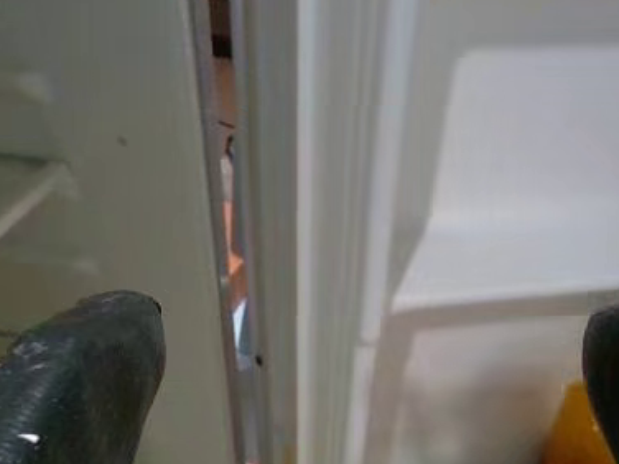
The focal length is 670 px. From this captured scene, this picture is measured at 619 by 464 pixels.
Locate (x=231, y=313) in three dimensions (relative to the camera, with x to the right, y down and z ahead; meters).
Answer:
(-0.056, 0.059, 0.474)

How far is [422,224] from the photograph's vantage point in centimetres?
41.9

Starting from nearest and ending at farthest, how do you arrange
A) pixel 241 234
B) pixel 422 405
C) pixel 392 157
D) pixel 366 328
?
pixel 392 157 → pixel 366 328 → pixel 241 234 → pixel 422 405

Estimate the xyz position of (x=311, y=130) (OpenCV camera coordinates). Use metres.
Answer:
(0.001, -0.048, 0.327)

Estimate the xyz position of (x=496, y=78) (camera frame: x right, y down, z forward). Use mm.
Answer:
(103, -84, 370)

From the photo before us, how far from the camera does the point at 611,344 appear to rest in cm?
9.1

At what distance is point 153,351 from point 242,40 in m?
0.269

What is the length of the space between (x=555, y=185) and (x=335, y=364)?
180mm

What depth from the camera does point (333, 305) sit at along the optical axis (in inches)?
14.48

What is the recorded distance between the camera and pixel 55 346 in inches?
2.87

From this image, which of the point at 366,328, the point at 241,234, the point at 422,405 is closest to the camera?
the point at 366,328

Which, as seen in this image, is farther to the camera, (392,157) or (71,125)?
(71,125)

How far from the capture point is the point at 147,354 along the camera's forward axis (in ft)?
0.309

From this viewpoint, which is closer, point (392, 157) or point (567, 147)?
point (392, 157)

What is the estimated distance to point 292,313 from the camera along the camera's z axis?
427 mm

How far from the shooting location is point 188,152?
0.395m

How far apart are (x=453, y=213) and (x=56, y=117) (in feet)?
0.806

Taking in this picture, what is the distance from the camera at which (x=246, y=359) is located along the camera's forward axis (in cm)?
50.9

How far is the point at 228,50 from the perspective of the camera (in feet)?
1.153

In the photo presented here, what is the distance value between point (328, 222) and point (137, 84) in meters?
0.132

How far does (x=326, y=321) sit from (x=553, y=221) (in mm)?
166
